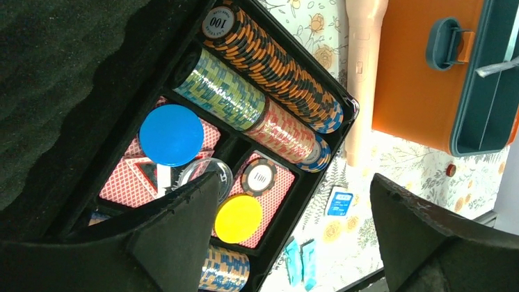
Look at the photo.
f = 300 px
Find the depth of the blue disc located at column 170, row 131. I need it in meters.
0.237 meters
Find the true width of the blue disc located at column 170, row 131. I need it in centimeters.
4.8 centimeters
